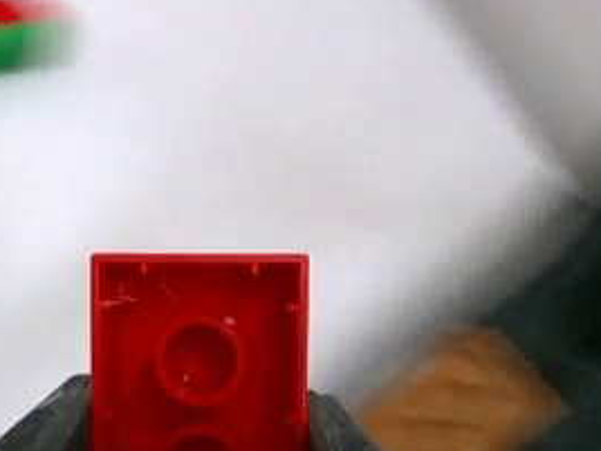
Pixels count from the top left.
Question: Has the spot at (x=256, y=214) got more than 1 m of space between it and the camera? Yes or no?
Answer: no

Question: Estimate how far from the lens the spot at (x=281, y=438) is. (Unit: m)
Answer: 0.127

Question: Depth to the spot at (x=393, y=185), please. (Unit: m)
Answer: 0.662

Question: In three-dimensional space, how far apart are the spot at (x=267, y=21) and the spot at (x=281, y=438) (m)?
Answer: 0.565

Question: Does the gap between the lens and the spot at (x=261, y=425) exceed 0.2 m? Yes or no?
Answer: no

Question: What's the range from the camera to the spot at (x=267, y=21) (m)?
Answer: 0.662

